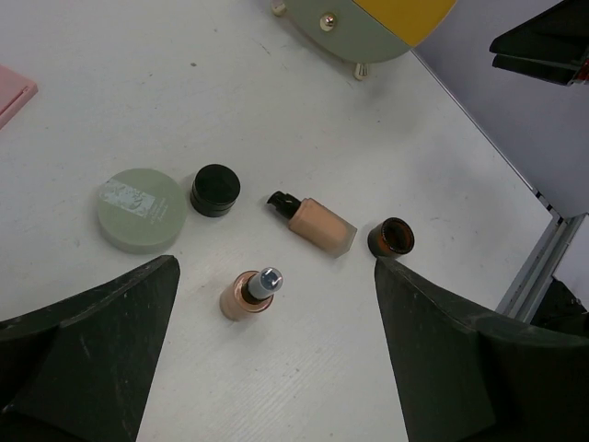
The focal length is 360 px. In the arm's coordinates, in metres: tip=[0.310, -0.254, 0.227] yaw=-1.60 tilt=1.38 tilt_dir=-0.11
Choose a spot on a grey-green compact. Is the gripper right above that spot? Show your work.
Grey-green compact: pixel (141, 208)
Spot straight below the gripper: (191, 341)
Gap right in the image ≈ -0.063 m
Gap up in the image ≈ 0.105 m
Image right, in the arm's axes = (cos(yaw), sin(yaw)) = (cos(-1.60), sin(-1.60)) = (-0.029, -1.000)
Image up, in the arm's axes = (-sin(yaw), cos(yaw)) = (1.000, -0.029)
Move = gap right × image right + gap up × image up = -0.063 × (-0.029, -1.000) + 0.105 × (1.000, -0.029) = (0.107, 0.060) m
Target = tip + move = (0.310, -0.254) + (0.107, 0.060) = (0.417, -0.194) m
Length of the move = √(0.107² + 0.060²) = 0.123 m
Lined up (within 0.02 m)? 0.123 ≥ 0.02, so no
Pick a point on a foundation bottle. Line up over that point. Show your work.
Foundation bottle: pixel (313, 224)
Spot straight below the gripper: (191, 341)
Gap right in the image ≈ 0.105 m
Gap up in the image ≈ 0.122 m
Image right, in the arm's axes = (cos(yaw), sin(yaw)) = (cos(-1.60), sin(-1.60)) = (-0.029, -1.000)
Image up, in the arm's axes = (-sin(yaw), cos(yaw)) = (1.000, -0.029)
Move = gap right × image right + gap up × image up = 0.105 × (-0.029, -1.000) + 0.122 × (1.000, -0.029) = (0.119, -0.109) m
Target = tip + move = (0.310, -0.254) + (0.119, -0.109) = (0.429, -0.363) m
Length of the move = √(0.119² + (-0.109)²) = 0.161 m
Lined up before the move (within 0.02 m)? 0.161 ≥ 0.02, so no
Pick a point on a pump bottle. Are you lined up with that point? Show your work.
Pump bottle: pixel (250, 293)
Spot straight below the gripper: (191, 341)
Gap right in the image ≈ 0.032 m
Gap up in the image ≈ 0.031 m
Image right, in the arm's axes = (cos(yaw), sin(yaw)) = (cos(-1.60), sin(-1.60)) = (-0.029, -1.000)
Image up, in the arm's axes = (-sin(yaw), cos(yaw)) = (1.000, -0.029)
Move = gap right × image right + gap up × image up = 0.032 × (-0.029, -1.000) + 0.031 × (1.000, -0.029) = (0.030, -0.033) m
Target = tip + move = (0.310, -0.254) + (0.030, -0.033) = (0.340, -0.287) m
Length of the move = √(0.030² + (-0.033)²) = 0.045 m
Lined up (within 0.02 m)? 0.045 ≥ 0.02, so no
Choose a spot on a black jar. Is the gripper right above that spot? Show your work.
Black jar: pixel (216, 191)
Spot straight below the gripper: (191, 341)
Gap right in the image ≈ 0.000 m
Gap up in the image ≈ 0.136 m
Image right, in the arm's axes = (cos(yaw), sin(yaw)) = (cos(-1.60), sin(-1.60)) = (-0.029, -1.000)
Image up, in the arm's axes = (-sin(yaw), cos(yaw)) = (1.000, -0.029)
Move = gap right × image right + gap up × image up = 0.000 × (-0.029, -1.000) + 0.136 × (1.000, -0.029) = (0.136, -0.004) m
Target = tip + move = (0.310, -0.254) + (0.136, -0.004) = (0.446, -0.258) m
Length of the move = √(0.136² + (-0.004)²) = 0.136 m
Lined up (within 0.02 m)? 0.136 ≥ 0.02, so no
